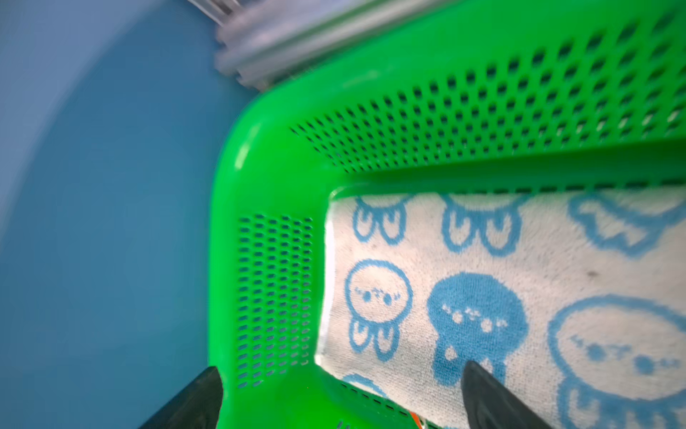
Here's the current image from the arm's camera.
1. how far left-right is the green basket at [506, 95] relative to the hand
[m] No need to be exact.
0.09 meters to the right
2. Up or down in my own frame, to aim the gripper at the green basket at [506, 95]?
up
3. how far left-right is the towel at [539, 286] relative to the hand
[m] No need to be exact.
0.12 meters to the right
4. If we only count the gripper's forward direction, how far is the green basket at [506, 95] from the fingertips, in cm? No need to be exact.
7 centimeters
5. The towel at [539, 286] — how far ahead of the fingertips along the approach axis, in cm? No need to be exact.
5 centimeters
